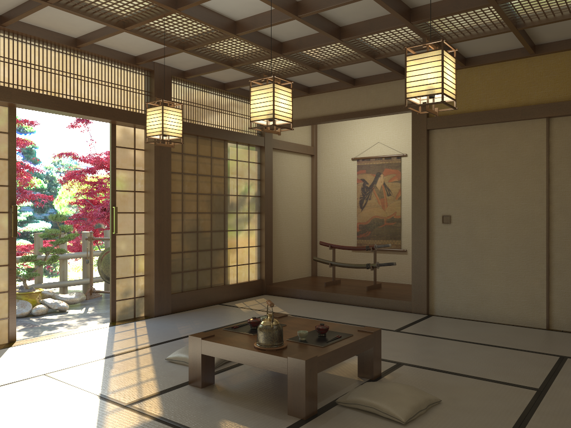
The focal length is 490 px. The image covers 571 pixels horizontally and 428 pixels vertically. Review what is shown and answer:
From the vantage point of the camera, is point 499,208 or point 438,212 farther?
point 438,212

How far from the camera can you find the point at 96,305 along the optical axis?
23.3ft

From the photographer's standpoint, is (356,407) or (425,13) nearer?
(356,407)

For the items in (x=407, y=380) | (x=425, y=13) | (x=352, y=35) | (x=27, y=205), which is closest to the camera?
(x=407, y=380)

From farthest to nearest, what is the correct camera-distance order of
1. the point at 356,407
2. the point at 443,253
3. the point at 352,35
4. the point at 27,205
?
the point at 27,205 → the point at 443,253 → the point at 352,35 → the point at 356,407

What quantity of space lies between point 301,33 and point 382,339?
3133 mm

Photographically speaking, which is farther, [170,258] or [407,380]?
[170,258]

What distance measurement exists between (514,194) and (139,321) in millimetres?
4378

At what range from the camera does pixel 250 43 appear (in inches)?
193

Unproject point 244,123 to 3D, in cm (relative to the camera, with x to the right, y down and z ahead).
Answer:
(-60, -132, 720)

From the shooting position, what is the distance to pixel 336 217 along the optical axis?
834cm

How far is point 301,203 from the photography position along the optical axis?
27.3ft

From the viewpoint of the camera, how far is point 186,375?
3.68 metres

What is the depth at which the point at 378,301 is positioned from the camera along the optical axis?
6327mm

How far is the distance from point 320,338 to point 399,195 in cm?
464

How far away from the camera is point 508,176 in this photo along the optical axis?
5.45 meters

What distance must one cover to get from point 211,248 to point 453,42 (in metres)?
3.86

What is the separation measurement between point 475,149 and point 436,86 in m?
3.26

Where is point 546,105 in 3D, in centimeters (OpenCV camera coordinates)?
(272, -114, 516)

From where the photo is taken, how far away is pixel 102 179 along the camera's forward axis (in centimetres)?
984

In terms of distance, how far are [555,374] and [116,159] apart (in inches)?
187

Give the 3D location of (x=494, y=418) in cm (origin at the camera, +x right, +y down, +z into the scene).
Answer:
(124, 121, 292)

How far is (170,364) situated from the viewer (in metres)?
3.95
